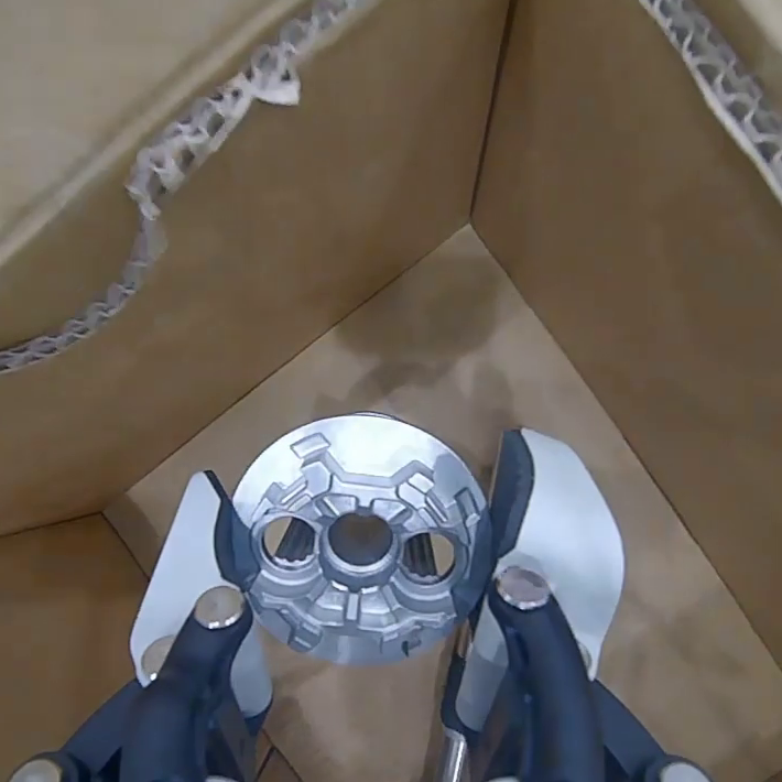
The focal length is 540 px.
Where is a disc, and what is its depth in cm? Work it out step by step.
Pixel: (357, 552)
Opposite edges: (347, 415), (383, 662)
Span in pixels = √((383 - 347)² + (662 - 415)²) = 250 px
True span ≈ 5.4 cm
Distance from the camera = focal length × true span / span in pixels = 540 × 5.4 / 250 = 11.7 cm
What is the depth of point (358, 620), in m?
0.12
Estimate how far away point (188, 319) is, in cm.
15.0
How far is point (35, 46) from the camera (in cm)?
8.6
